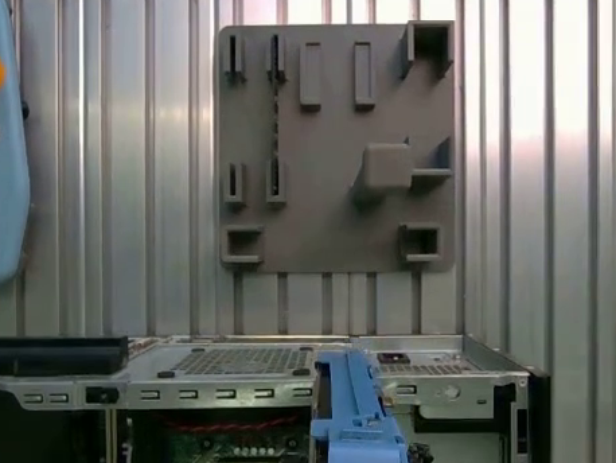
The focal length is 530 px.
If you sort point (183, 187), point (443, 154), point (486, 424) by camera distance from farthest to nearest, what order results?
point (183, 187) → point (443, 154) → point (486, 424)

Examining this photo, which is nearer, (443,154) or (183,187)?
(443,154)

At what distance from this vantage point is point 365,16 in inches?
19.00

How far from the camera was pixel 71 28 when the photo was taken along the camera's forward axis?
1.608 ft

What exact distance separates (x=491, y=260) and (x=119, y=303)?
0.334 meters

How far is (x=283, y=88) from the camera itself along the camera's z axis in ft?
1.547

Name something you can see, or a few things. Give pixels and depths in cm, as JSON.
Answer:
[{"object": "grey holder plate", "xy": [328, 224], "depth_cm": 46.6}]

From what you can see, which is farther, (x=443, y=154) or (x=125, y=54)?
(x=125, y=54)

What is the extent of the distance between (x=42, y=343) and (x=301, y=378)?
17.2cm

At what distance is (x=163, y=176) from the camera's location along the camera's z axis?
48.0 cm

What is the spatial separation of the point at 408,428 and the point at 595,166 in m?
0.312

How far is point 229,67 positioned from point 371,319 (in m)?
0.247

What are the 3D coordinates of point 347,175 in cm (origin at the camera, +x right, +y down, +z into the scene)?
(3.5, -4.8, 46.6)

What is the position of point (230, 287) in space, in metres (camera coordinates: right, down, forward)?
(-0.068, 0.050, 0.473)

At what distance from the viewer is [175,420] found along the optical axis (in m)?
0.454

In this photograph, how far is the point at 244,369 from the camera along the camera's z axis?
329 mm

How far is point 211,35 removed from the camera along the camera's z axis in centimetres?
48.6

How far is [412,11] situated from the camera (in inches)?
19.09
